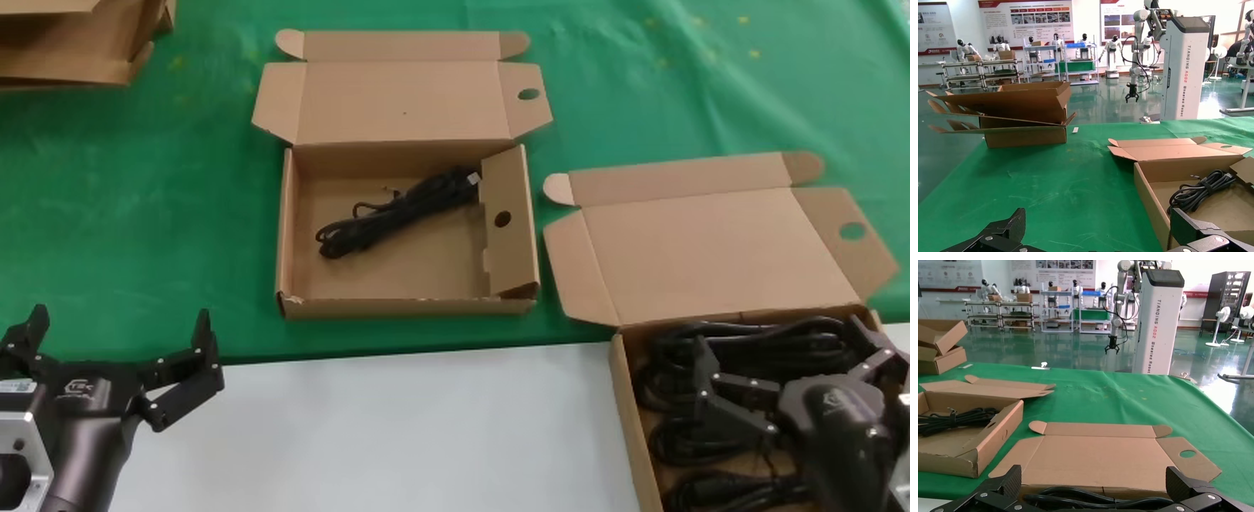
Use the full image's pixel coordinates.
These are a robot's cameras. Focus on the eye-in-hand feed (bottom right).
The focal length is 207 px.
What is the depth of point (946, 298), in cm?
424.8
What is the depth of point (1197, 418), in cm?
49.4
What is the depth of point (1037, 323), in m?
4.770
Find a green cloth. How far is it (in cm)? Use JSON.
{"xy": [1128, 402], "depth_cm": 55.3}
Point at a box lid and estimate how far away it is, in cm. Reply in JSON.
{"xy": [1096, 457], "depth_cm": 33.0}
